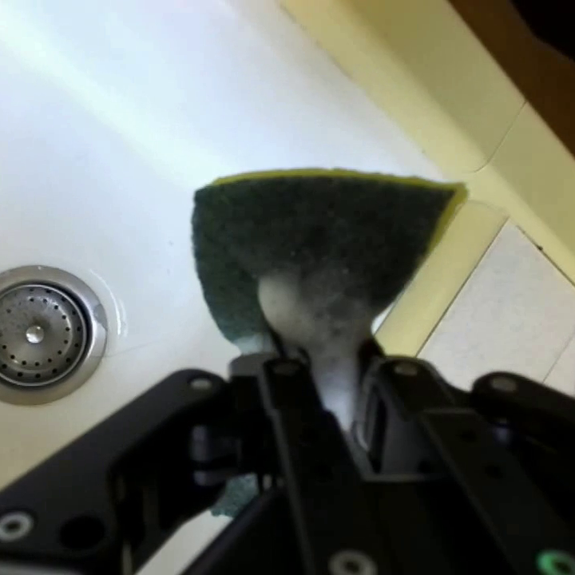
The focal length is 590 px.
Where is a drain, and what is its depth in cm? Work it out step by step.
Location: (30, 322)
Endpoints: (31, 266), (31, 403)
Size in pixels = 403 - 266 = 137 px
Physical size ~ 11.0 cm
Distance from the camera = focal length * physical size / size in pixels = 590 * 11.0 / 137 = 47.4 cm
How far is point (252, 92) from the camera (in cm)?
45.3
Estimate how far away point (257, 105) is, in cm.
45.5
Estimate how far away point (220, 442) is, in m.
0.120
